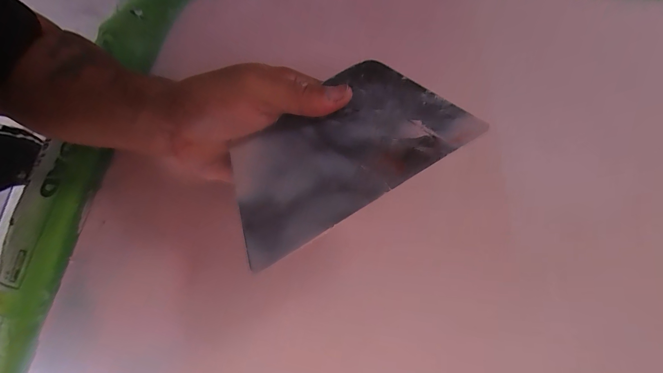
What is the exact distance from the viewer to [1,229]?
95.3 cm

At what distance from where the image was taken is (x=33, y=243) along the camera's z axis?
0.945ft

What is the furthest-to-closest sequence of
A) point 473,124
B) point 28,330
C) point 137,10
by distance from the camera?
1. point 137,10
2. point 28,330
3. point 473,124

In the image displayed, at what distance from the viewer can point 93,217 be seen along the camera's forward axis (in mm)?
284

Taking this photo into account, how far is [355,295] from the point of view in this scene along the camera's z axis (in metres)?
0.304

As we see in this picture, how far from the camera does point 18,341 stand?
26.3 centimetres

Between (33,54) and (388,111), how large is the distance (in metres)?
0.290

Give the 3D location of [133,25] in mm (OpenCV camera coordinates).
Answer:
(-241, -196, 373)

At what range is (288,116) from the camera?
0.194 metres

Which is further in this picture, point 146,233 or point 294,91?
point 146,233

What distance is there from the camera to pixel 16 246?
293mm

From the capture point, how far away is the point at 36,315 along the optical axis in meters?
0.269

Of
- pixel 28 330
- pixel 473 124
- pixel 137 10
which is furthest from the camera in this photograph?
pixel 137 10

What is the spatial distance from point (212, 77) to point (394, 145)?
4.33 inches

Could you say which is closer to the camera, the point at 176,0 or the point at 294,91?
the point at 294,91

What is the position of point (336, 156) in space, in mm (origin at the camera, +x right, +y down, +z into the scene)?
(3, -17, 174)

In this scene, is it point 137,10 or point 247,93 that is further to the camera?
point 137,10

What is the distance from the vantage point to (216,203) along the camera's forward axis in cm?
27.9

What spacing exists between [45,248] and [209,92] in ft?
0.831

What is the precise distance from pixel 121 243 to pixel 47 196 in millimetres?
100

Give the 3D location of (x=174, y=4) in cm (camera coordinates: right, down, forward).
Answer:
(-19.6, -22.7, 38.2)

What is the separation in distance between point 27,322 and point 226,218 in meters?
0.192

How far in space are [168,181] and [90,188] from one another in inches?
3.51
